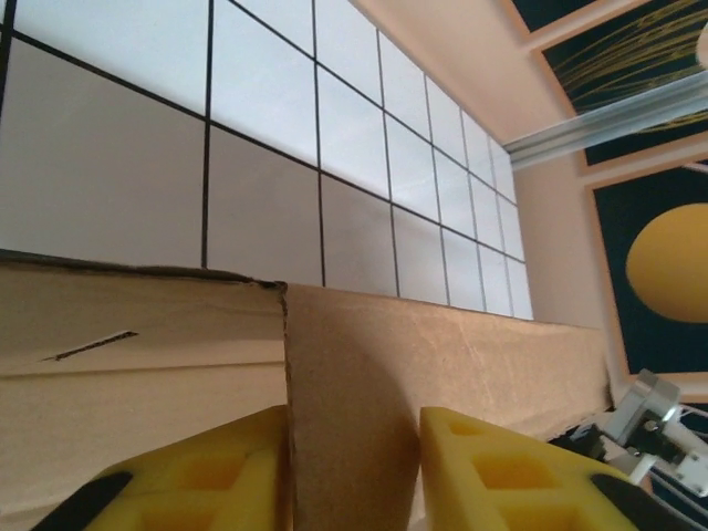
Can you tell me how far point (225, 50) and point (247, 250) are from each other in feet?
0.445

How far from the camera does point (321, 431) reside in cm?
7.4

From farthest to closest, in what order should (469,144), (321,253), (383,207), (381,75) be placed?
1. (469,144)
2. (381,75)
3. (383,207)
4. (321,253)

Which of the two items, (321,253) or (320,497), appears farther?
(321,253)

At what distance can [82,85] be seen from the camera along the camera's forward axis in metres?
0.211

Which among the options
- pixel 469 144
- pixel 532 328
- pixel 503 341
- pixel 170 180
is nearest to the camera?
pixel 503 341

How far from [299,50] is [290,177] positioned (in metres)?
0.115

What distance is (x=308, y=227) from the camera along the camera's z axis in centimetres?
32.0

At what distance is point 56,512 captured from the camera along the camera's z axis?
0.186ft

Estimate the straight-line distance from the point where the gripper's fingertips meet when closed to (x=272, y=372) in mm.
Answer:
186

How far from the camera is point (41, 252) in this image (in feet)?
0.607

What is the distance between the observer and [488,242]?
1.984ft

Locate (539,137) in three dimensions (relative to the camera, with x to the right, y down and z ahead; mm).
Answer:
(335, -233, 778)

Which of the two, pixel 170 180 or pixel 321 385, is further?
pixel 170 180

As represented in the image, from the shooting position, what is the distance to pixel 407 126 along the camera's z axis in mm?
477

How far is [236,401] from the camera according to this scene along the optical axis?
0.804 feet

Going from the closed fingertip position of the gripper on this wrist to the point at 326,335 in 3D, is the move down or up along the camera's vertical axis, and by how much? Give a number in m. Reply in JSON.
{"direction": "up", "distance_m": 0.022}

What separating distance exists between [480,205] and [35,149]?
1.725 ft

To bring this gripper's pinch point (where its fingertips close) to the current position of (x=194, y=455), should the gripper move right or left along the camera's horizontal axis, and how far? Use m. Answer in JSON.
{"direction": "left", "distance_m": 0.027}

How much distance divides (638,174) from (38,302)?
2.651 ft

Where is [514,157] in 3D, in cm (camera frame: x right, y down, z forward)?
(30.4, -20.6, 81.2)

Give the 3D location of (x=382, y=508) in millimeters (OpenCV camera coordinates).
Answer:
(6, 44, 80)

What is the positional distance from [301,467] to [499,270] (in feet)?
1.949

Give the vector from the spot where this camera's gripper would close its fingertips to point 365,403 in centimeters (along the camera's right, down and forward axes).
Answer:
(0.1, -0.9, -1.1)

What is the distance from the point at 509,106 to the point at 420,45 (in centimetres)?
22.7

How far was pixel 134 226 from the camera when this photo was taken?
21.9cm

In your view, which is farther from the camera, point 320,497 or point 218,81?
point 218,81
